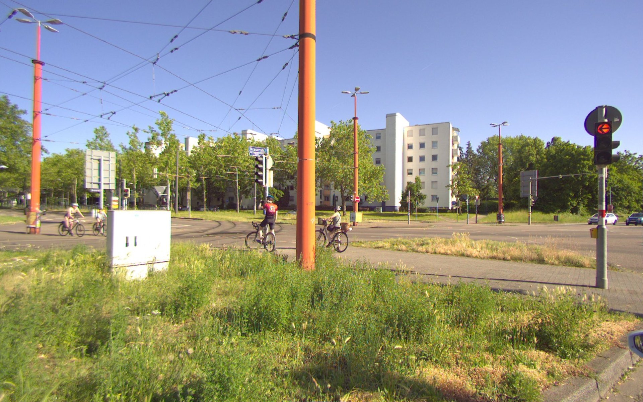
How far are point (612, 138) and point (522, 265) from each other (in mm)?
3573

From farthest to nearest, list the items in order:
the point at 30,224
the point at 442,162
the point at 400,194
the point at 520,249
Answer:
1. the point at 442,162
2. the point at 400,194
3. the point at 30,224
4. the point at 520,249

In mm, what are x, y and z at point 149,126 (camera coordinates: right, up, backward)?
(-23551, 9982, -44606)

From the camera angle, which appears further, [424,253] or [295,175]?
[424,253]

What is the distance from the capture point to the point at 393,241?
13346mm

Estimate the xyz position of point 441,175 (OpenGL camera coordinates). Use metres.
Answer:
(24.95, 5.64, -69.84)

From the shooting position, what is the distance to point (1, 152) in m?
53.3

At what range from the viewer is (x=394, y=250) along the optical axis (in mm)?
11545

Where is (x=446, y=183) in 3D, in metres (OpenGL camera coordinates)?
(21.97, 3.45, -58.95)

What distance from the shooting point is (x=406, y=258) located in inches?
384

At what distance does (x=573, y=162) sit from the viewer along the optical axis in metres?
56.0

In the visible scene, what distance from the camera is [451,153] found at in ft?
243

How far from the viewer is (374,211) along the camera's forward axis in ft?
208

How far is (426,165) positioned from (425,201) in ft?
24.6

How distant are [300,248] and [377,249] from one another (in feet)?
16.0

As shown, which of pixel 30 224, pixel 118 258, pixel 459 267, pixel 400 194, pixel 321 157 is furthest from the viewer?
pixel 400 194

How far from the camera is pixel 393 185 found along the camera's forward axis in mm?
70462

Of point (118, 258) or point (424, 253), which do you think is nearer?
point (118, 258)

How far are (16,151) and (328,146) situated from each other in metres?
52.8

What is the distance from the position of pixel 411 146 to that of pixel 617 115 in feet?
225

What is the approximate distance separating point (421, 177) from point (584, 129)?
6695 centimetres

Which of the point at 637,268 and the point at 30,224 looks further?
the point at 30,224

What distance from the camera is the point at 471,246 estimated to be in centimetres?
1131
